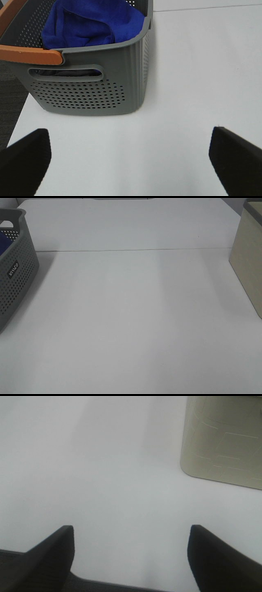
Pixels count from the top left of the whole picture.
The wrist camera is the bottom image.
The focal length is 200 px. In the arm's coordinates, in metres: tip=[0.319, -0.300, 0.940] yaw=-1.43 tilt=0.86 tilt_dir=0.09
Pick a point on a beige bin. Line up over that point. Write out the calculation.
Beige bin: pixel (223, 441)
Spot straight below the gripper: (119, 573)
Error right in the image ≈ 0.139 m
Error up in the image ≈ 0.163 m
Image right, in the arm's axes = (cos(yaw), sin(yaw)) = (cos(-1.43), sin(-1.43)) = (0.140, -0.990)
Image up, in the arm's axes = (-sin(yaw), cos(yaw)) = (0.990, 0.140)
Move = error right · image right + error up · image up = 0.139 · (0.140, -0.990) + 0.163 · (0.990, 0.140) = (0.181, -0.115) m
Goal = tip + move = (0.319, -0.300) + (0.181, -0.115) = (0.500, -0.415) m
Length of the move = √(0.181² + (-0.115)²) = 0.214 m
Lined up before moving (within 0.02 m)? 0.214 ≥ 0.02, so no
